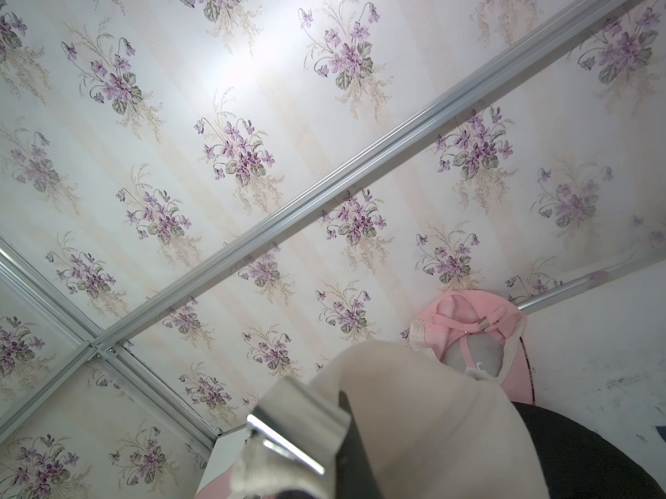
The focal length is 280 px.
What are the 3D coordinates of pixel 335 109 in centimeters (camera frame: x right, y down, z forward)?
(0.3, -21.4, 45.8)

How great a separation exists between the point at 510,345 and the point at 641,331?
16.6 centimetres

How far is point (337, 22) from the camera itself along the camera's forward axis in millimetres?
409

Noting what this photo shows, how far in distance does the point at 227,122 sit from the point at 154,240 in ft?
0.92

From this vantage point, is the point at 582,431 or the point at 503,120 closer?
the point at 582,431

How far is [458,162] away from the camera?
0.48m

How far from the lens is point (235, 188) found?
0.52 metres

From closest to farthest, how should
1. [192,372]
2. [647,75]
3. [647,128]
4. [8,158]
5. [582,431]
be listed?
[582,431], [647,75], [647,128], [8,158], [192,372]

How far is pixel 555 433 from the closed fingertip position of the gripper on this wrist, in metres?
0.33

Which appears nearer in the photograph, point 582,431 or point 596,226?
point 582,431

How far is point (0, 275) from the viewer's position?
56.0cm

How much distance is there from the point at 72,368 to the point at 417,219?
0.77 m

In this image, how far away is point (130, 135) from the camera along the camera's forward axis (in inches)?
19.07

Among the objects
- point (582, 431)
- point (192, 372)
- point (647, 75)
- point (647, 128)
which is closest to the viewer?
point (582, 431)

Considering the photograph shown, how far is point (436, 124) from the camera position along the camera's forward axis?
414mm

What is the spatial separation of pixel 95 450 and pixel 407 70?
35.95 inches

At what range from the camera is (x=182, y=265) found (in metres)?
0.59

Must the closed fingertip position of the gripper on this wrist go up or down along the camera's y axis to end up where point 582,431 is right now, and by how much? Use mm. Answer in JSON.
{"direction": "down", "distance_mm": 122}

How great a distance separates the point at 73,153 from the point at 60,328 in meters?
0.38

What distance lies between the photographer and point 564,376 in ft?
1.38

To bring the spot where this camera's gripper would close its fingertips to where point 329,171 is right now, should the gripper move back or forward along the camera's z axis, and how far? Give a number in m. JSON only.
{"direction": "forward", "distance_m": 0.403}

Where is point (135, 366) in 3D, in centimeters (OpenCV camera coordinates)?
(-49.4, 27.2, 68.6)

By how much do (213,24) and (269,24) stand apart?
86mm

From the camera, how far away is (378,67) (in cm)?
43.0

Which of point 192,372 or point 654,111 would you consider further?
point 192,372

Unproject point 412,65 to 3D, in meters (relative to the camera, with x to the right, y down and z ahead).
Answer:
(0.119, -0.260, 0.426)

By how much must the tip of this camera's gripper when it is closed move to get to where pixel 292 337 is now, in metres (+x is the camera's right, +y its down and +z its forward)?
(-0.094, 0.143, 0.558)
